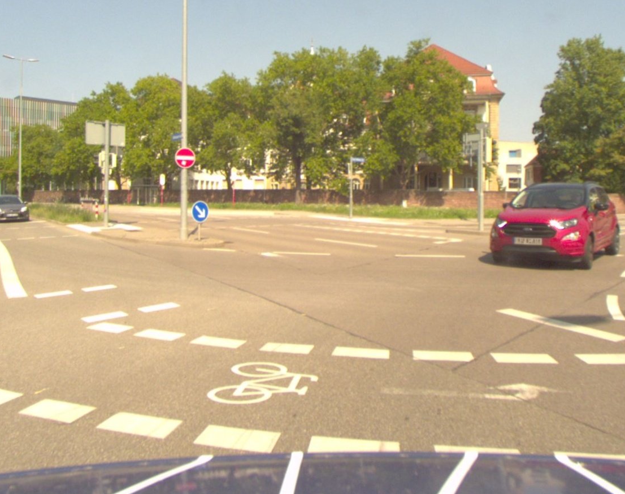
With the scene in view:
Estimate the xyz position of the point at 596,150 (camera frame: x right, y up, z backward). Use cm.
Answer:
(3466, 1192, -6310)

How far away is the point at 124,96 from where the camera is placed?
69597 millimetres

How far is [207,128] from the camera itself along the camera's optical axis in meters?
71.0

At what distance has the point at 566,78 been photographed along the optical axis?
7011 cm

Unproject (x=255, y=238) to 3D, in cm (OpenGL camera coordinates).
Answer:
(-193, 30, -1726)

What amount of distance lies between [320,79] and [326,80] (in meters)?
2.46

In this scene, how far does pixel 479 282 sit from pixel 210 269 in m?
5.37

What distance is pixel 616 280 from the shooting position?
950cm

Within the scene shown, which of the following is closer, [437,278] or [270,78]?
[437,278]

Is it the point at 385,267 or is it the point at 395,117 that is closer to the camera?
the point at 385,267

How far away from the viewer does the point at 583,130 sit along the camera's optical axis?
220ft

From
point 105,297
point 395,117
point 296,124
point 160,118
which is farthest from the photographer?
point 160,118

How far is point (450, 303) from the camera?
25.9 ft

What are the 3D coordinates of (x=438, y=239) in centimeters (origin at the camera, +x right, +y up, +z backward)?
(420, 30, -1747)

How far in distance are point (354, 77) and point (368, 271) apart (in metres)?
55.4

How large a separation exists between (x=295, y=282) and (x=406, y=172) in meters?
52.1

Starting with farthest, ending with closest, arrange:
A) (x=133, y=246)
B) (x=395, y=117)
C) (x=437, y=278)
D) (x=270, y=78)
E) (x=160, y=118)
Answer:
(x=160, y=118) > (x=270, y=78) > (x=395, y=117) > (x=133, y=246) > (x=437, y=278)

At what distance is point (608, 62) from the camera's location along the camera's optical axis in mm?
63415

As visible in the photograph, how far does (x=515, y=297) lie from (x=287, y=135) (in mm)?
34073

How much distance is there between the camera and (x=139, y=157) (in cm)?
6409

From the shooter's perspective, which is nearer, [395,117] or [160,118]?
[395,117]

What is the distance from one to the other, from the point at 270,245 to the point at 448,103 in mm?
44391

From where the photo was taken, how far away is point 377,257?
503 inches
